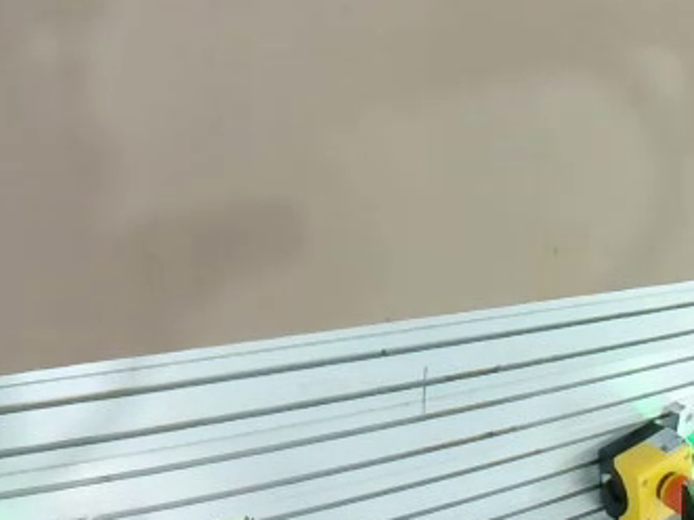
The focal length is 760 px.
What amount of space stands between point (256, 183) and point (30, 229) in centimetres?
10.0

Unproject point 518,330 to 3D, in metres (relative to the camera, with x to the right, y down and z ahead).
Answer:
(0.138, 0.056, 0.600)

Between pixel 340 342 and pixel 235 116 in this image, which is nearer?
pixel 235 116

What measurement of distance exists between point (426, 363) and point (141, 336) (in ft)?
0.944

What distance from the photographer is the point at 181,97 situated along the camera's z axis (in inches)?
12.26

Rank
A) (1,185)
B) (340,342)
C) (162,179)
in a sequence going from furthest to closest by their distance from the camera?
(340,342)
(162,179)
(1,185)

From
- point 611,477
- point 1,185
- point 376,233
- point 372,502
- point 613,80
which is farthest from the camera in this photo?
point 611,477

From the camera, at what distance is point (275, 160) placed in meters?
0.336

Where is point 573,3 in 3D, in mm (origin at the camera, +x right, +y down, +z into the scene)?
(116, -138, 376)

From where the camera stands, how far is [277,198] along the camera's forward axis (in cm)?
34.1

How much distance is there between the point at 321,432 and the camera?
0.550m

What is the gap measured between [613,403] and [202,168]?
19.57 inches

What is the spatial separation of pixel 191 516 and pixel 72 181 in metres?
0.307

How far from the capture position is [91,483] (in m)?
0.484

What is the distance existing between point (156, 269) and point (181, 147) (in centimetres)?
5.3

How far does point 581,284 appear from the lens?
43.1 cm

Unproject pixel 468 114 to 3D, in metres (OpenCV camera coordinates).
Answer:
(0.059, -0.073, 0.370)

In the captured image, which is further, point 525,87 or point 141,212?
point 525,87

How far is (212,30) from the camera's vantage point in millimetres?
308

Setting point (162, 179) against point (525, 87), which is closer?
point (162, 179)

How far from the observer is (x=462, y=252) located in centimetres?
39.1

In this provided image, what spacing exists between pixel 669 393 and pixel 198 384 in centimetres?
47.1

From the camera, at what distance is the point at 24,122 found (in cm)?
28.7
